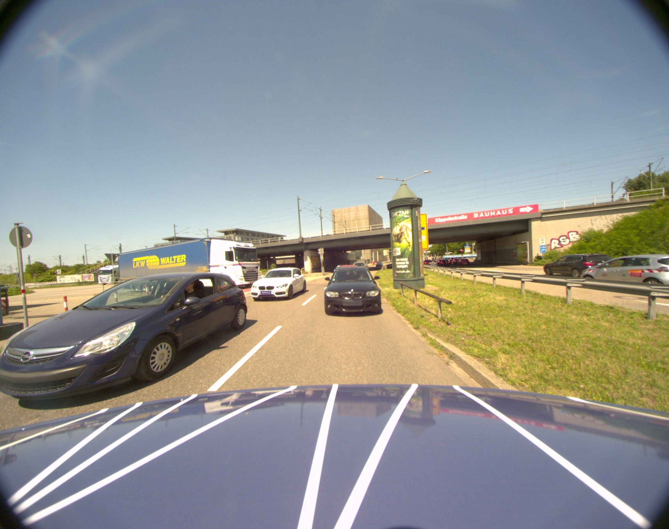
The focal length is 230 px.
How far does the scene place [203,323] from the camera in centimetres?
433

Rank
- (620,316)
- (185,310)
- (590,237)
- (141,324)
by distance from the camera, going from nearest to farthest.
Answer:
(141,324)
(185,310)
(620,316)
(590,237)

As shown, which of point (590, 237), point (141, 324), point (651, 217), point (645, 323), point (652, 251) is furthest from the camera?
point (590, 237)

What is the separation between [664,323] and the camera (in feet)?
16.6

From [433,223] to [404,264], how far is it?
27.3 meters

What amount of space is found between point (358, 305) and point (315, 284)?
41.9 ft

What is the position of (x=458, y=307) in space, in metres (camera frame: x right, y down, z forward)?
(3.99, 1.32, 7.64)

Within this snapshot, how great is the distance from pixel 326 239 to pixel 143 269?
27.6 metres

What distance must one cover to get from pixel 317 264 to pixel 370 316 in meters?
43.9

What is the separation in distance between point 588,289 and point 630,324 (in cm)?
166

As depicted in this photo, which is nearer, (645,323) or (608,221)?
(645,323)

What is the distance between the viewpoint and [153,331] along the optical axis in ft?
10.9

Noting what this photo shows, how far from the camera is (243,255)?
19440mm

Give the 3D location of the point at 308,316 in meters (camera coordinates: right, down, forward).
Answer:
(-0.88, 1.59, 7.57)

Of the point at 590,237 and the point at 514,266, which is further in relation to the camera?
the point at 514,266

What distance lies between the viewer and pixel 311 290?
50.0ft

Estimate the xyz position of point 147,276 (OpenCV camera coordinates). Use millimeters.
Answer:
(-17735, 919, 22170)

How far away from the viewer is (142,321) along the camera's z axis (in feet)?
10.9

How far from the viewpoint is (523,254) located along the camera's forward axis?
32880 mm

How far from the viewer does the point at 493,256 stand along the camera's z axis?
46812 millimetres

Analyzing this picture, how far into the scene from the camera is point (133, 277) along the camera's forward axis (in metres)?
23.1

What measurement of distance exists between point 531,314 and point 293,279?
8.91m
